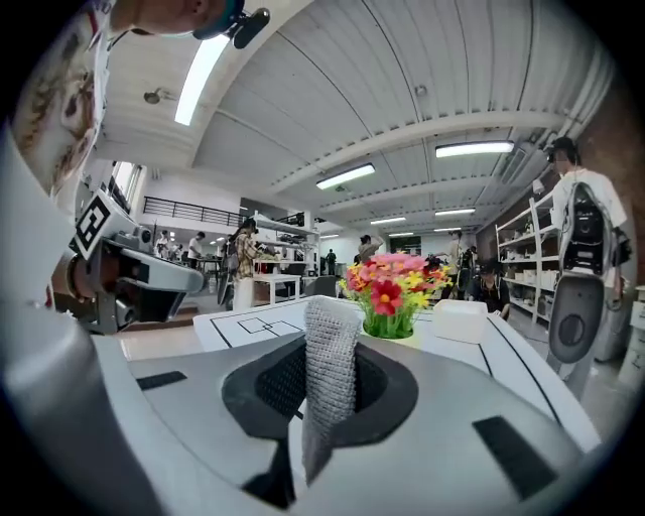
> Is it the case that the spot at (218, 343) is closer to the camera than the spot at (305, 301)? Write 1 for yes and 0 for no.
1
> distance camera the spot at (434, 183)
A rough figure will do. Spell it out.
ten feet
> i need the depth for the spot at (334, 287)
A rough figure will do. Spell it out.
six feet
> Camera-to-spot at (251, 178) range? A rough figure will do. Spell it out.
eleven feet
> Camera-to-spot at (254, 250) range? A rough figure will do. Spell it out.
seven feet
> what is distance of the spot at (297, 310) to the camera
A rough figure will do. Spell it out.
two feet
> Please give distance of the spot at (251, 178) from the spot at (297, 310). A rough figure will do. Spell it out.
twelve feet
